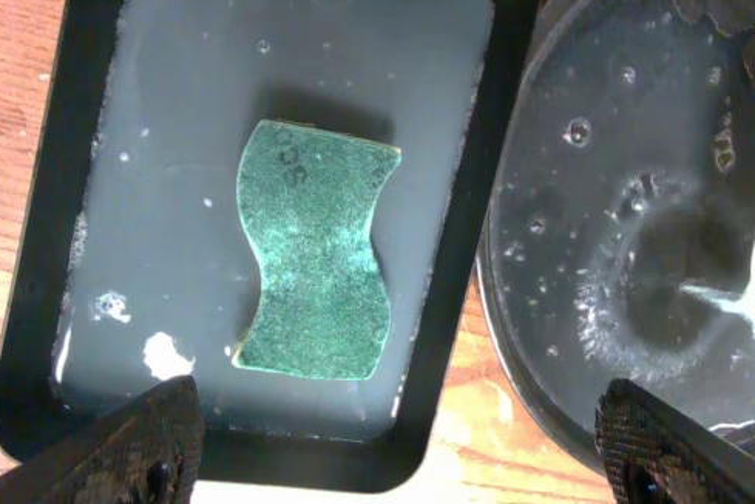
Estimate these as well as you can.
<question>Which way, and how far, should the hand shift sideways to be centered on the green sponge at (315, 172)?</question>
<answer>39 millimetres left</answer>
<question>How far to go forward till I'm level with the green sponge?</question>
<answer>142 millimetres</answer>
